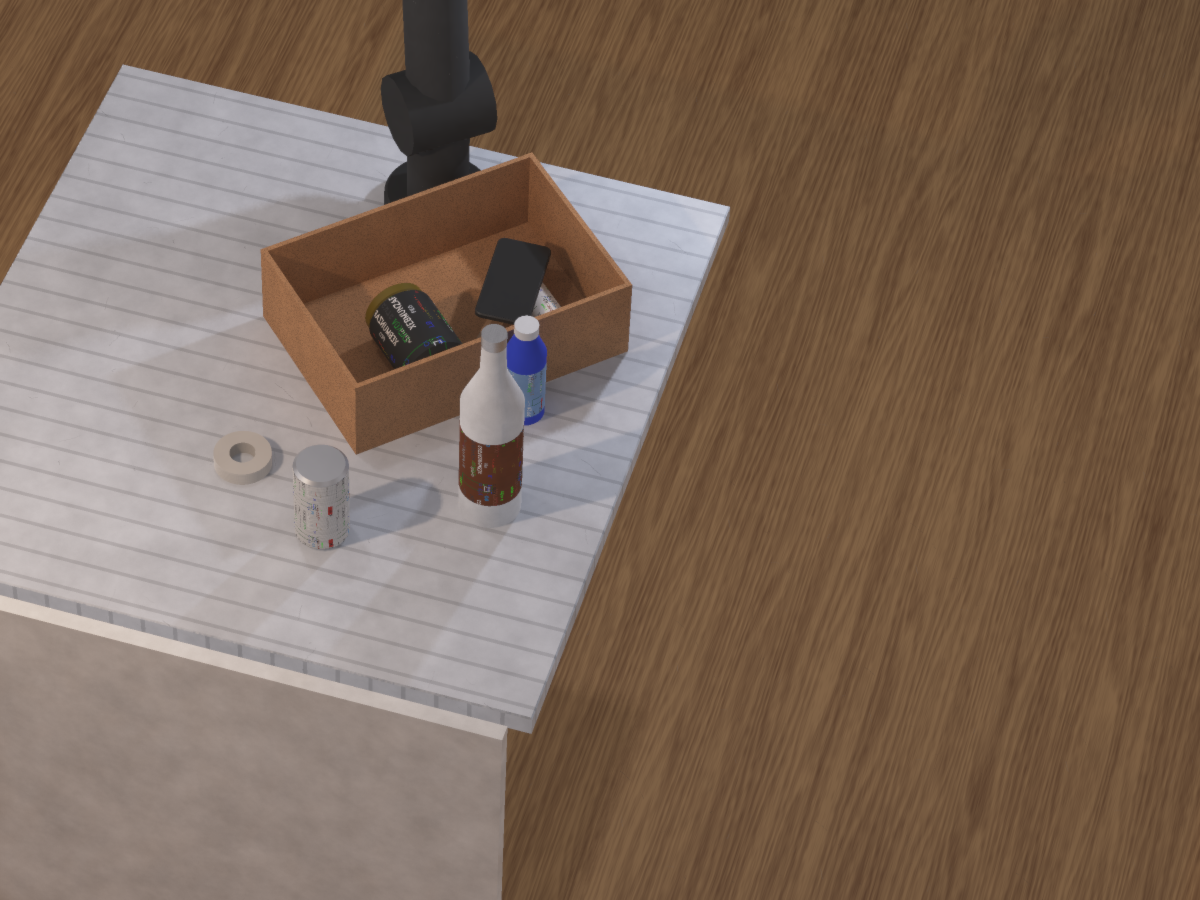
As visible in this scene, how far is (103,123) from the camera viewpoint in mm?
5113

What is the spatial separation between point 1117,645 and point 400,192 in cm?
132.5

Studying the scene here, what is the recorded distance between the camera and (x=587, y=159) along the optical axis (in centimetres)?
623.3

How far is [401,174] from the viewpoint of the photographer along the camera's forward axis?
16.477 feet

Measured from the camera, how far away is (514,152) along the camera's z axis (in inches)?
245.56

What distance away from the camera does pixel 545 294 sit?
4.87 meters

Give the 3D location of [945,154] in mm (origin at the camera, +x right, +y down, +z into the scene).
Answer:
(556, -475, 6273)

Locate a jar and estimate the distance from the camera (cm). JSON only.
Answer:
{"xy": [408, 325], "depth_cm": 477.6}

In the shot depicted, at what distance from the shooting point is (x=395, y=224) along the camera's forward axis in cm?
489.1

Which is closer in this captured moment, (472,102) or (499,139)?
(472,102)

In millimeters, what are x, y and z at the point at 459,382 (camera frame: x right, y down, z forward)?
(-171, -82, 4752)

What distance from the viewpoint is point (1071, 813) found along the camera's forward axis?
17.767 feet

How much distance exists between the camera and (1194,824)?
17.753 feet

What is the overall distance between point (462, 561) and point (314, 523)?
18.3 cm

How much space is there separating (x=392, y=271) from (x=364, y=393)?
1.050ft

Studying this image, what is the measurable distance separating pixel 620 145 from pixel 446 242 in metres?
1.33

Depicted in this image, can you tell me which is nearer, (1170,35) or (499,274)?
(499,274)
